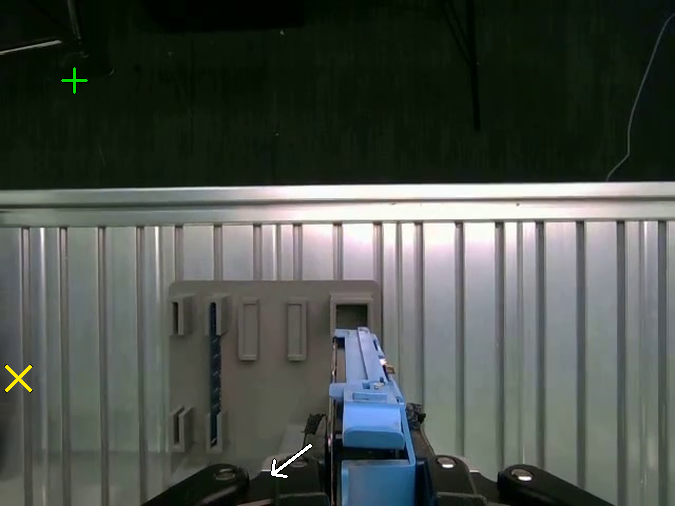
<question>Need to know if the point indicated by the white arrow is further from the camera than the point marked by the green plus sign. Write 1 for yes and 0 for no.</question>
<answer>0</answer>
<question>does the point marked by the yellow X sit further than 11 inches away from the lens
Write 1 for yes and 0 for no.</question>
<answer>1</answer>
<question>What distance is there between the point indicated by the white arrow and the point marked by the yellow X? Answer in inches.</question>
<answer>17.4 inches</answer>
